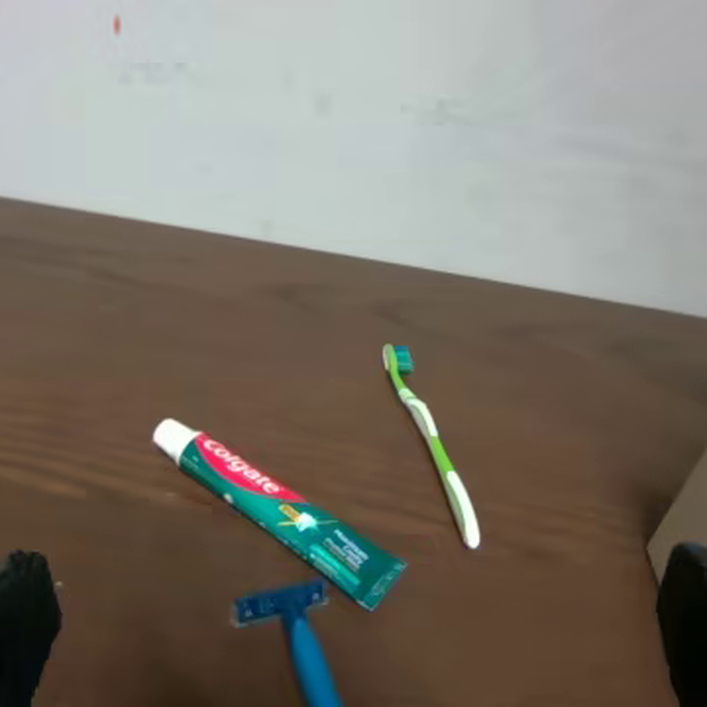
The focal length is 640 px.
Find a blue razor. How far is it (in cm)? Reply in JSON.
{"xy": [287, 601], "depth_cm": 28.1}
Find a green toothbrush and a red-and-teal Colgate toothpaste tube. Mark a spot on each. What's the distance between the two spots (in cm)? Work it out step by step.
Green toothbrush: at (397, 360), depth ≈ 45.0 cm
Red-and-teal Colgate toothpaste tube: at (362, 568), depth ≈ 29.3 cm
Gap across the image ≈ 9.9 cm
Depth gap = 45.0 − 29.3 = 15.7 cm
Total distance = √(gap across the image² + depth gap²) = √(9.9² + 15.7²) = 18.6 cm
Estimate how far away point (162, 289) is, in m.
0.502
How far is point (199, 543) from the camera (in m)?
0.304
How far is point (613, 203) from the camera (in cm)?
57.8
